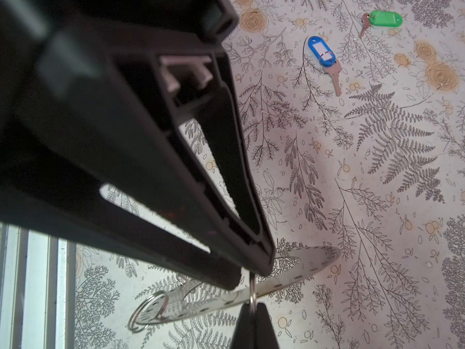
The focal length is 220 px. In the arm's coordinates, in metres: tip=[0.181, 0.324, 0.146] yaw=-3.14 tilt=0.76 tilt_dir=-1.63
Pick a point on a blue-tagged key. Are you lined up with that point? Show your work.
Blue-tagged key: pixel (323, 53)
Spot straight below the gripper: (244, 286)
Error right in the picture: about 0.099 m
Error up in the picture: about 0.266 m
Picture right, in the arm's axes = (cos(yaw), sin(yaw)) = (cos(-3.14), sin(-3.14)) = (-1.000, -0.002)
Picture up, in the arm's axes = (-sin(yaw), cos(yaw)) = (0.002, -1.000)
Move = error right * picture right + error up * picture up = 0.099 * (-1.000, -0.002) + 0.266 * (0.002, -1.000) = (-0.098, -0.266) m
New position = tip + move = (0.181, 0.324) + (-0.098, -0.266) = (0.083, 0.058) m
Distance to move = sqrt((-0.098)^2 + (-0.266)^2) = 0.283 m
Lined up (within 0.02 m)? 0.283 >= 0.02, so no
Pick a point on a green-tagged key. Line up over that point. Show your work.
Green-tagged key: pixel (385, 17)
Spot straight below the gripper: (244, 286)
Error right in the picture: about 0.197 m
Error up in the picture: about 0.333 m
Picture right, in the arm's axes = (cos(yaw), sin(yaw)) = (cos(-3.14), sin(-3.14)) = (-1.000, -0.002)
Picture up, in the arm's axes = (-sin(yaw), cos(yaw)) = (0.002, -1.000)
Move = error right * picture right + error up * picture up = 0.197 * (-1.000, -0.002) + 0.333 * (0.002, -1.000) = (-0.196, -0.333) m
New position = tip + move = (0.181, 0.324) + (-0.196, -0.333) = (-0.015, -0.009) m
Distance to move = sqrt((-0.196)^2 + (-0.333)^2) = 0.386 m
Already lined up (within 0.02 m)? 0.386 >= 0.02, so no
